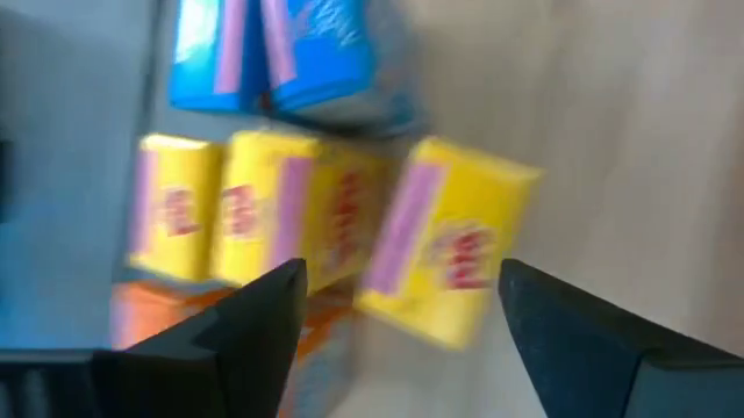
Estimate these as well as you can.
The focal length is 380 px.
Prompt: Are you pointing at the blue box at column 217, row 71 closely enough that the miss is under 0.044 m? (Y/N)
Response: N

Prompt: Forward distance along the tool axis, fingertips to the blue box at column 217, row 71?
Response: roughly 0.082 m

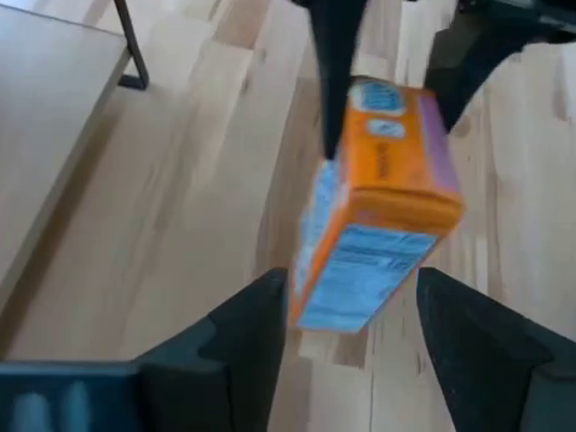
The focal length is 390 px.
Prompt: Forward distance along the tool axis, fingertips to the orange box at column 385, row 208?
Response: roughly 0.033 m

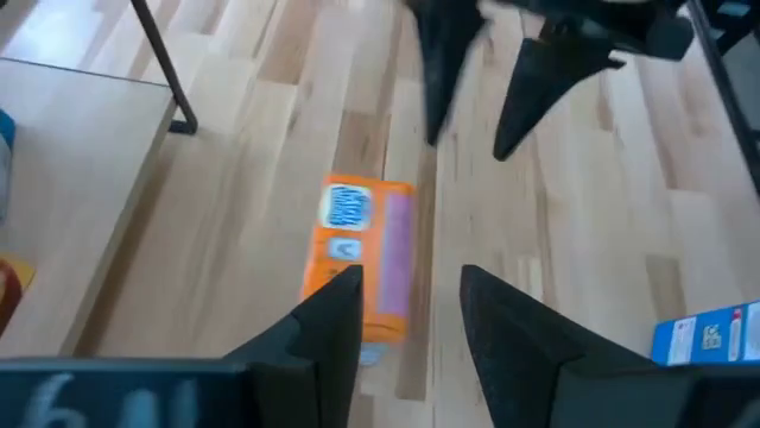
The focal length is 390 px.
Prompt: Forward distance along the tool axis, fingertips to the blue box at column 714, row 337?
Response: roughly 0.103 m

